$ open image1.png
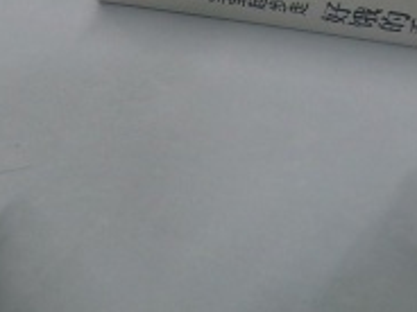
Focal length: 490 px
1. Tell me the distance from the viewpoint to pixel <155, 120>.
It's about 11.0 centimeters away.
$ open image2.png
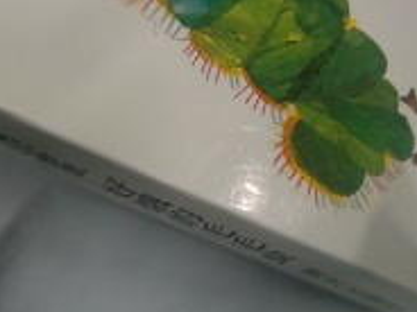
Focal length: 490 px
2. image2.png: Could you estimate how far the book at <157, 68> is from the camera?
I'd estimate 8.4 centimeters.
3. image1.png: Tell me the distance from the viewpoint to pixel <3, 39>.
11.8 centimeters from the camera.
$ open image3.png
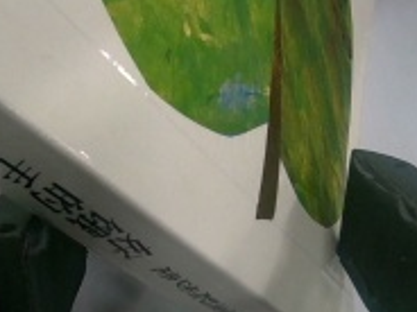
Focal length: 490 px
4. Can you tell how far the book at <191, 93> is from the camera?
Its depth is about 7.8 centimeters.
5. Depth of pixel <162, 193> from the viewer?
Estimated at 6.7 centimeters.
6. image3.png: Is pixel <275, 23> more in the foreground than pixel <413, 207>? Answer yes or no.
No
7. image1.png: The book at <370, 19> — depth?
Close to 11.6 centimeters.
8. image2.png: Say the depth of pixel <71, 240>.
Approximately 10.4 centimeters.
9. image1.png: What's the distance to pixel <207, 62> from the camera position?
It's roughly 11.8 centimeters from the lens.
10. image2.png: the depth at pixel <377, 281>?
The depth is 8.8 centimeters.
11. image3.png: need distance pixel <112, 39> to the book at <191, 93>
I get 1.6 centimeters.
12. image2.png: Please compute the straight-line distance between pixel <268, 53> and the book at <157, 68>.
Looks like 2.2 centimeters.
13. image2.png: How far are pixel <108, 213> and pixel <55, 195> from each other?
About 1.2 centimeters.
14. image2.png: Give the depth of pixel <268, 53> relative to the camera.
It's about 9.3 centimeters away.
